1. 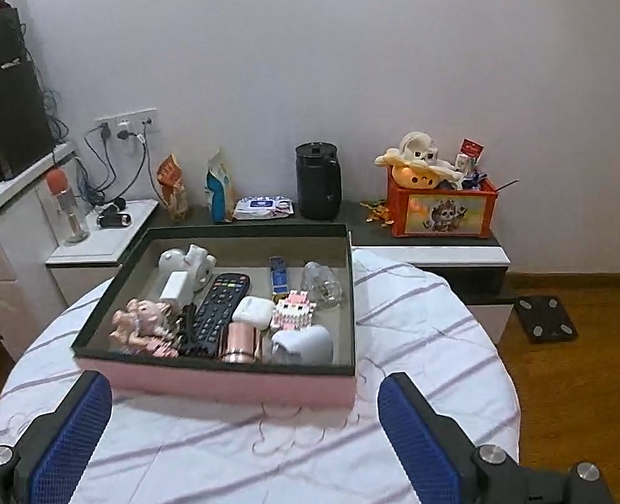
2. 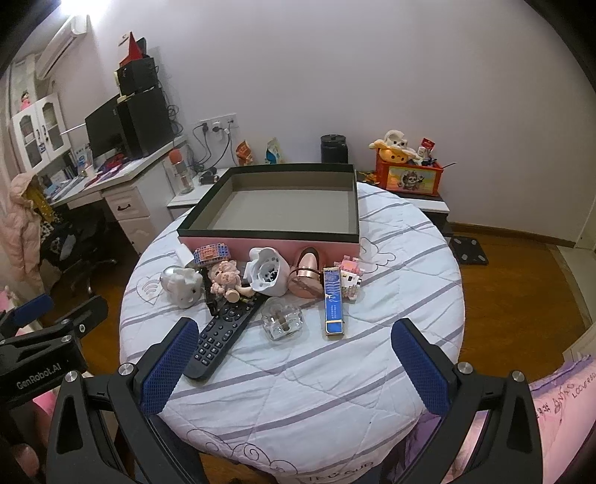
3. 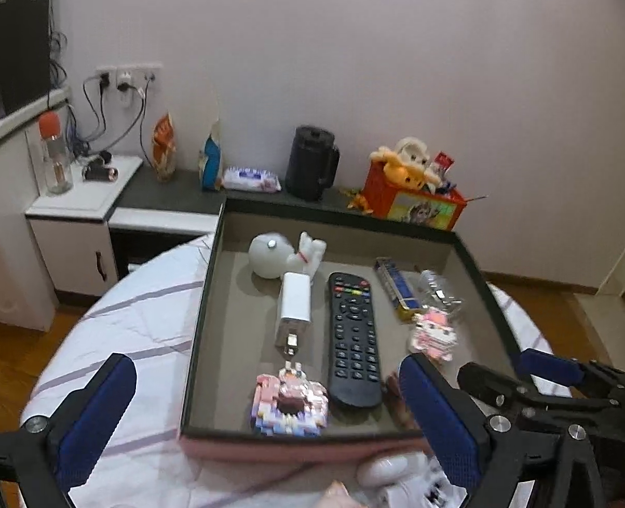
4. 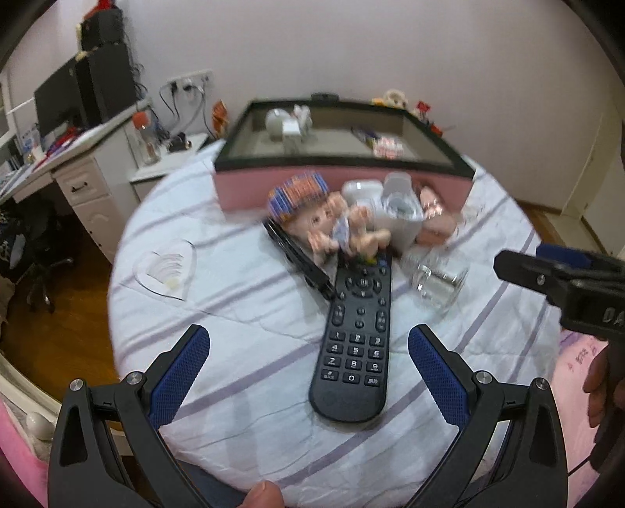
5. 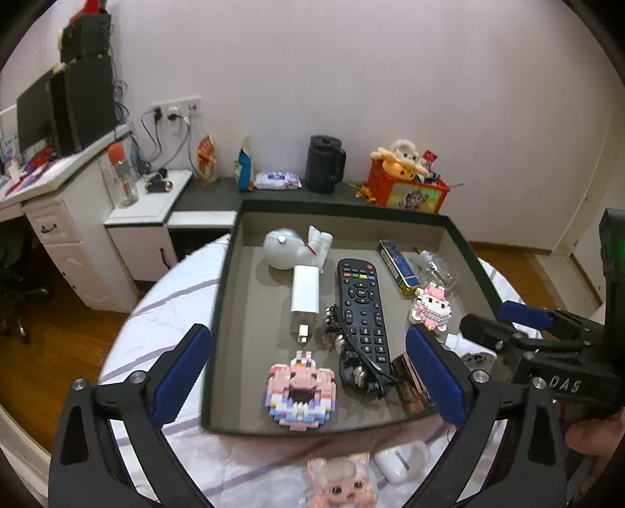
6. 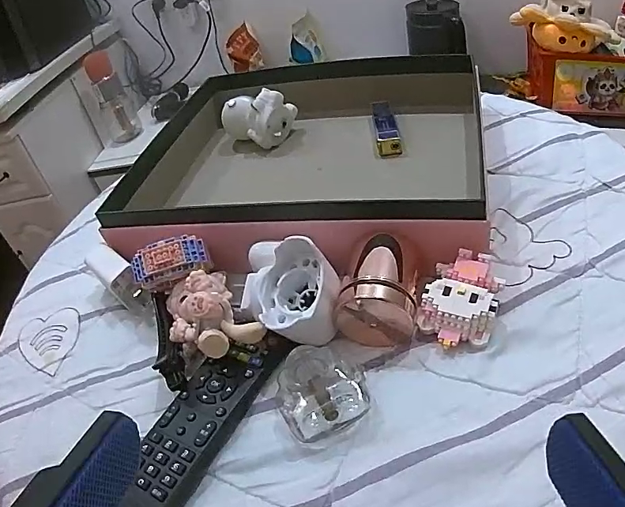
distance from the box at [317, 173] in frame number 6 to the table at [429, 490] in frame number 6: 0.282m
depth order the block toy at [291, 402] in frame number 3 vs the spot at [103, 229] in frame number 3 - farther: the spot at [103, 229] in frame number 3
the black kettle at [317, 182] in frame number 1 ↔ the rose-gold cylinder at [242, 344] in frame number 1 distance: 0.875m
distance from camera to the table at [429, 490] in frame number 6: 0.206m
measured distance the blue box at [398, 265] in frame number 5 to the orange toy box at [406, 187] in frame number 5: 0.757m
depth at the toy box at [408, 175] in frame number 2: 0.965m
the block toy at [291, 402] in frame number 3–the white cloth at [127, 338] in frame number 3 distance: 0.143m
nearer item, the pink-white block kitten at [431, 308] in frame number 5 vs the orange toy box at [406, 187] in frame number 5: the pink-white block kitten
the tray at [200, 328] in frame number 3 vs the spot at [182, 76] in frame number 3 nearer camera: the tray at [200, 328] in frame number 3
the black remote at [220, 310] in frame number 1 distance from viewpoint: 0.426m
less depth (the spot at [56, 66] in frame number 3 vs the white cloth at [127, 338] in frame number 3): the white cloth at [127, 338] in frame number 3
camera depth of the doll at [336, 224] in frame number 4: 0.179m
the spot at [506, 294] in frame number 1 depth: 1.113m
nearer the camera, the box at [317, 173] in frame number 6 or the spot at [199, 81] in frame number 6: the box at [317, 173] in frame number 6
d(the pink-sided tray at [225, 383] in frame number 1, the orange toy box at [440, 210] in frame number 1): 0.947m
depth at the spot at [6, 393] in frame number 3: 0.614m
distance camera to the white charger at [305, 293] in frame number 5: 0.200m
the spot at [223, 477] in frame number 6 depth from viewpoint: 0.234m
